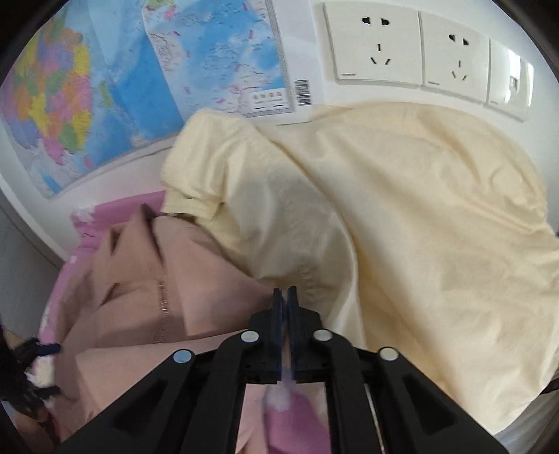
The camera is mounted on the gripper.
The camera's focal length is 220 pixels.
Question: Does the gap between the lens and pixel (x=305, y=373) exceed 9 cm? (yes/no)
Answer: No.

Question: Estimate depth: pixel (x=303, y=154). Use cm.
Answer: 12.9 cm.

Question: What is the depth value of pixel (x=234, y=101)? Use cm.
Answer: 18.3 cm.

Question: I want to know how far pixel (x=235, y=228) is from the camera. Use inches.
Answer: 6.1 in.

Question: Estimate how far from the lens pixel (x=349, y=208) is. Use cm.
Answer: 11.2 cm.

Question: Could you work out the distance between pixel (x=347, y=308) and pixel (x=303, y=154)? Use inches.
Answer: 3.7 in.

